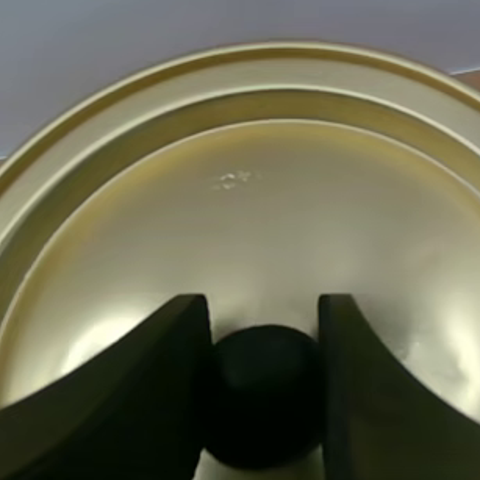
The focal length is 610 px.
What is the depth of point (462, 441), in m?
0.063
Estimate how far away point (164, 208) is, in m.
0.147
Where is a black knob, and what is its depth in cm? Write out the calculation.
Position in the image: (263, 402)
Opposite edges: (265, 325), (265, 468)
Apparent span = 468 - 325 = 143 px
True span ~ 2.6 cm
Distance = focal length * true span / apparent span = 610 * 2.6 / 143 = 11.1 cm
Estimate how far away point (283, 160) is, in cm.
14.8
